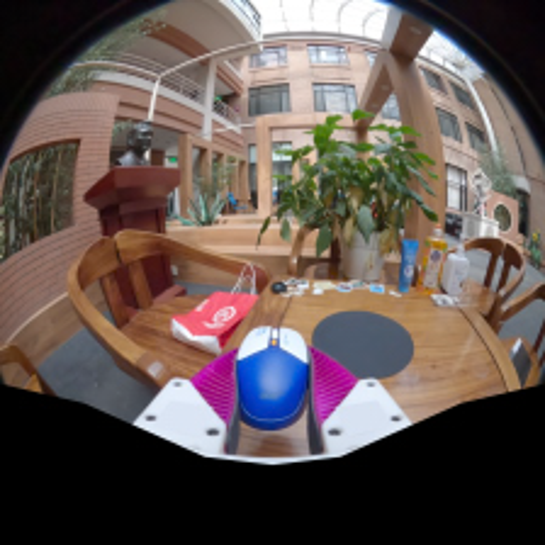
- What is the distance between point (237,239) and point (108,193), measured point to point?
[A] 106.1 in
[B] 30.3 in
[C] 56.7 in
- C
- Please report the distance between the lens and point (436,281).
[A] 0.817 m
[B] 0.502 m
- B
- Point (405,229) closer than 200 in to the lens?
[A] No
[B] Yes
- B
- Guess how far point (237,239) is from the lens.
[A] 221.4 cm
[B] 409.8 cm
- A
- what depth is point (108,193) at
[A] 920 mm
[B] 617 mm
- A
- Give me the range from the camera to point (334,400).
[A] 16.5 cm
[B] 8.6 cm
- B
